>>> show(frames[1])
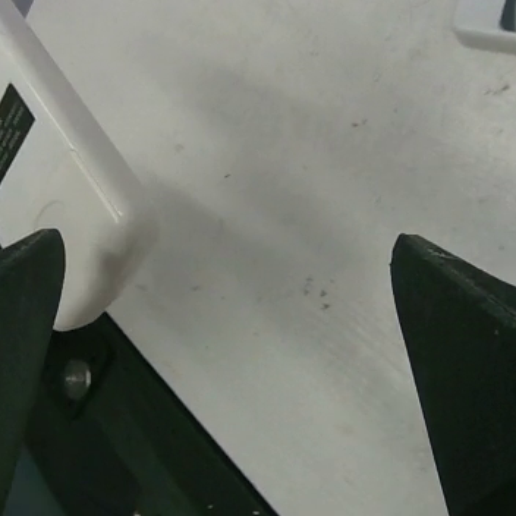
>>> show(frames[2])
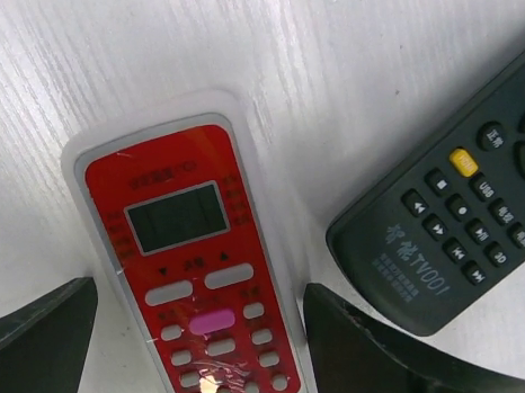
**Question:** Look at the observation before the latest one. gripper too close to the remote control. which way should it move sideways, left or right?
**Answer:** right

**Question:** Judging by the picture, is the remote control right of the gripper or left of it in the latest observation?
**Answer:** right

